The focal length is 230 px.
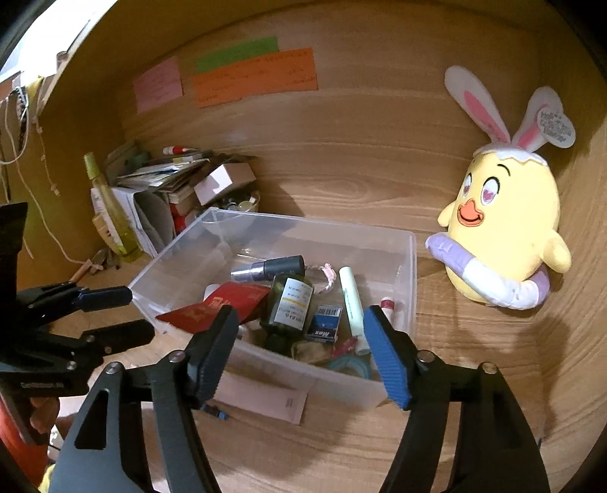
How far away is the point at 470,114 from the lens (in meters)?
0.191

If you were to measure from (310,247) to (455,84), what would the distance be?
0.278 meters

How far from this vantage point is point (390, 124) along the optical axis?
25.7 cm

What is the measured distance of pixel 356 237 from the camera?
0.802ft

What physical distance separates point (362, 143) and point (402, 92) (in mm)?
95

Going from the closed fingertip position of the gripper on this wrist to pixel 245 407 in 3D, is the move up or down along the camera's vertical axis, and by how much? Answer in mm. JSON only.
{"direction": "down", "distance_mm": 98}

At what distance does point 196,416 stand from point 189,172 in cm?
32.6

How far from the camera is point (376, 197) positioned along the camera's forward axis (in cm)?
33.0

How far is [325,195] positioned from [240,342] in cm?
27.1

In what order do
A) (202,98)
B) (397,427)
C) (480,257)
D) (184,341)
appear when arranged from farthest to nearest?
(202,98)
(184,341)
(480,257)
(397,427)

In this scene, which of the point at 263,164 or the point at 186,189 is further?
the point at 263,164

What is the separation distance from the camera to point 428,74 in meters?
0.193

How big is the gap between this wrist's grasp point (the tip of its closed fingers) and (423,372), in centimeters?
7.7

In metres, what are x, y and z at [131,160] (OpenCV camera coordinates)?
(-0.365, -0.200, 0.386)

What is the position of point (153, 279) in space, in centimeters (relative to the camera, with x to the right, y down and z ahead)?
(-16.0, 3.0, 22.0)

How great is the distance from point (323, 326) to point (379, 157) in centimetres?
23.4

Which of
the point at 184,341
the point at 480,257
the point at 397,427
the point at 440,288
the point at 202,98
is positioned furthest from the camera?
the point at 202,98

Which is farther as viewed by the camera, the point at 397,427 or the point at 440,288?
the point at 440,288

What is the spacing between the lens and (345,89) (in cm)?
24.7

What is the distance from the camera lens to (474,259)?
0.549 ft

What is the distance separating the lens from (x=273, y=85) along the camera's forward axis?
270mm

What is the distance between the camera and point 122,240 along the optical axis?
1.108 feet

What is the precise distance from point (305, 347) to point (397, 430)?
114 millimetres

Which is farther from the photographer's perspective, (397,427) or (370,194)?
(370,194)

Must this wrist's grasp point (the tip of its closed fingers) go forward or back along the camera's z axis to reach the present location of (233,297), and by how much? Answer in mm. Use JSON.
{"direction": "forward", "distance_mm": 84}

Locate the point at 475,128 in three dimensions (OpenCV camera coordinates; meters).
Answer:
(0.229, -0.161, 0.209)

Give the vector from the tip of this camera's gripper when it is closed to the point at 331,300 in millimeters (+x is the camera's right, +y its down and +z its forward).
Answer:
(35, 18, 126)
